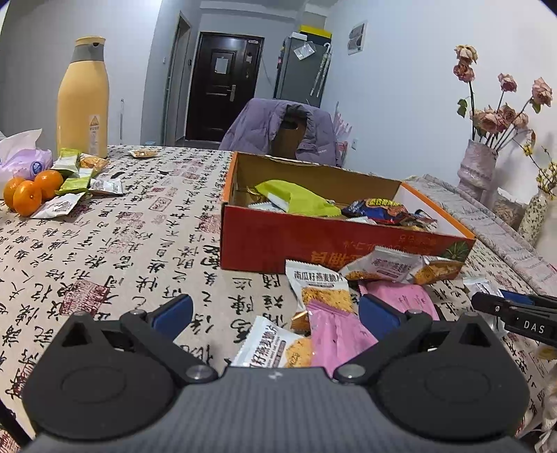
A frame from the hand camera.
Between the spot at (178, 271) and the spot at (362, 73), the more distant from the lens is the spot at (362, 73).
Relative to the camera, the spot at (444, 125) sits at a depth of 0.99 m.
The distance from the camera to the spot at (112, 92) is 2.06 m.
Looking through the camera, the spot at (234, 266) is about 0.25 m away.
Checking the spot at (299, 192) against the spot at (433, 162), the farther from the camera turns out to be the spot at (433, 162).
